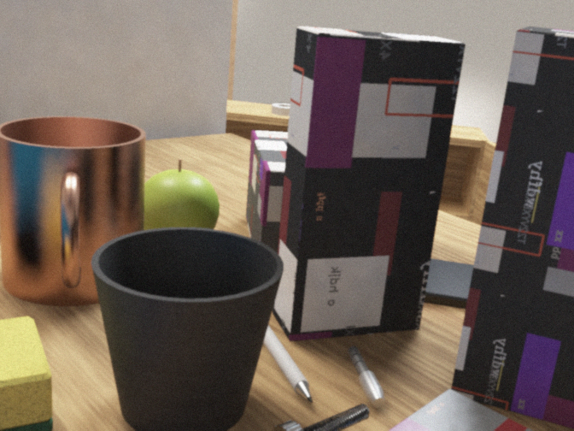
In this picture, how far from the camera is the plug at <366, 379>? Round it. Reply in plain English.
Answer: Measured from the camera, the plug at <366, 379> is 14 inches away.
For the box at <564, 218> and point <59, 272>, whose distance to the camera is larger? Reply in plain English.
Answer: Comparing how far the box at <564, 218> and point <59, 272> are from the camera, the farther is point <59, 272>.
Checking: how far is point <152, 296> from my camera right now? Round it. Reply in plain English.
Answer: Looking through the camera, point <152, 296> is about 11 inches away.
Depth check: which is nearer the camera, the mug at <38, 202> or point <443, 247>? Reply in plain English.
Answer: Weighing the mug at <38, 202> against point <443, 247> for camera distance, the nearer is the mug at <38, 202>.
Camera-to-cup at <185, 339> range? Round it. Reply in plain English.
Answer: The camera sees the cup at <185, 339> at a depth of 12 inches.
